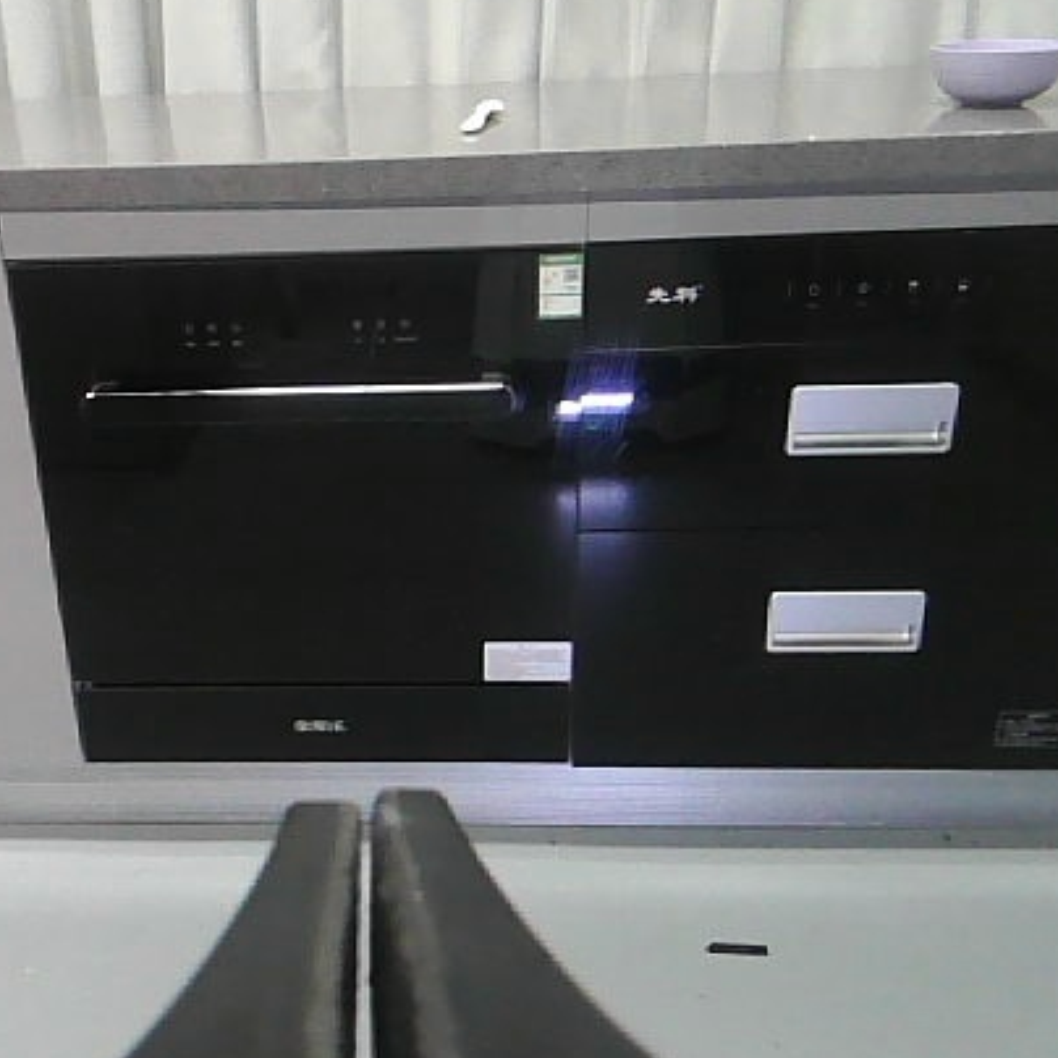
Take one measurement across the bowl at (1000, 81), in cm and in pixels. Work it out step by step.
Physical size ~ 6.2 cm
Endpoints: (1000, 40), (1000, 106)
Size in pixels = 106 - 40 = 66 px
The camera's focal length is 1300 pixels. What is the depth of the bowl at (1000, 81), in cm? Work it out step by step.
Depth = focal length * physical size / size in pixels = 1300 * 6.2 / 66 = 122.1 cm
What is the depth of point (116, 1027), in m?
1.320
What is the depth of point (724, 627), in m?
1.433
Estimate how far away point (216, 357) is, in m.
1.336
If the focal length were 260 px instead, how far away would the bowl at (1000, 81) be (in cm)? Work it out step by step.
Depth = focal length * physical size / size in pixels = 260 * 6.2 / 66 = 24.4 cm
